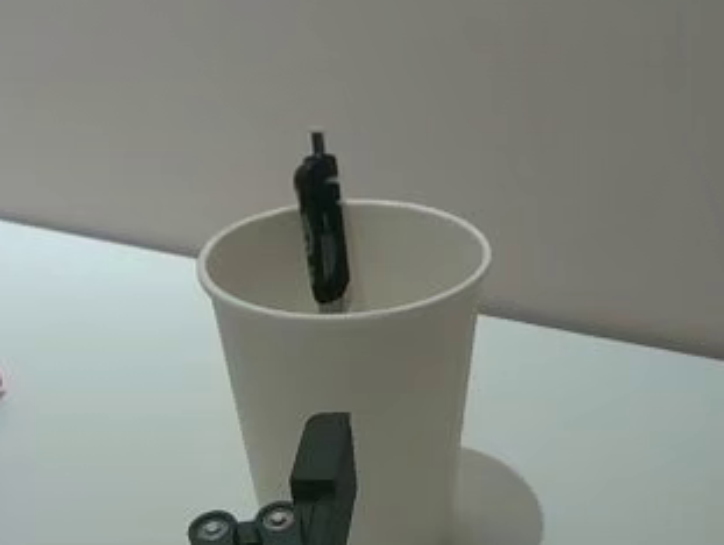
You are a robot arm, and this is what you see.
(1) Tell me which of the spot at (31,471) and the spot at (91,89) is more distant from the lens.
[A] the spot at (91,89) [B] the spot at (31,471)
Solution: [A] the spot at (91,89)
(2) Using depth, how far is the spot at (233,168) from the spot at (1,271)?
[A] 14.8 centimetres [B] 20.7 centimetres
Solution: [A] 14.8 centimetres
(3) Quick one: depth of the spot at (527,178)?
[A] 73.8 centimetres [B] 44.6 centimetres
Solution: [B] 44.6 centimetres
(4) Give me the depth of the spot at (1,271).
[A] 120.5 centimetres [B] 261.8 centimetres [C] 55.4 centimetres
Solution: [C] 55.4 centimetres
